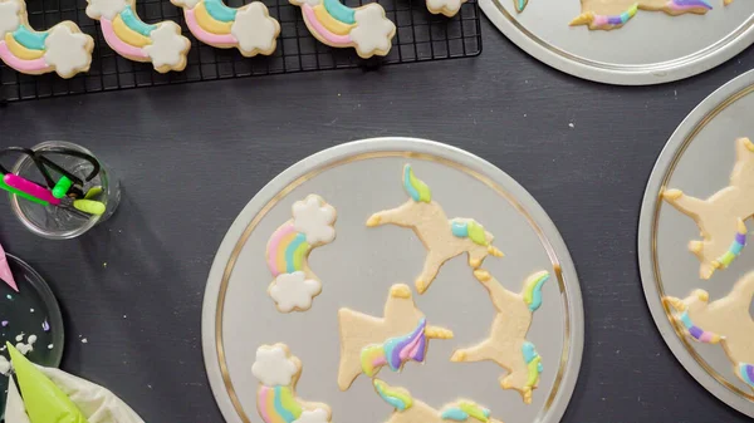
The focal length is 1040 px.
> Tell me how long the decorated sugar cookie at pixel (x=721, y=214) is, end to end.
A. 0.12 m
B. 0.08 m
A. 0.12 m
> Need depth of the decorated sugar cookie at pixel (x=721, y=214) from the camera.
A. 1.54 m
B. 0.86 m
B. 0.86 m
